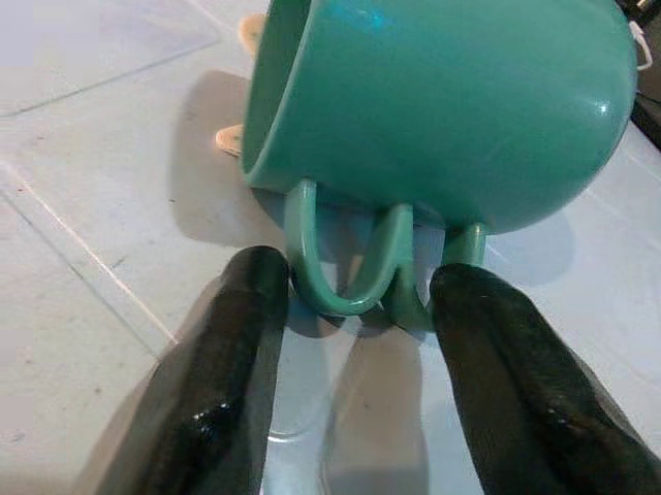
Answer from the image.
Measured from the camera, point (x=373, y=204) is 11.2 cm away.
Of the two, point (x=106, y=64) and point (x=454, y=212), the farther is point (x=106, y=64).
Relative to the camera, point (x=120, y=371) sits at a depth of 8.7 cm.
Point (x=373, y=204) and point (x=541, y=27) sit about 5.5 cm from each other.
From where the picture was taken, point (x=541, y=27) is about 8.9 cm away.
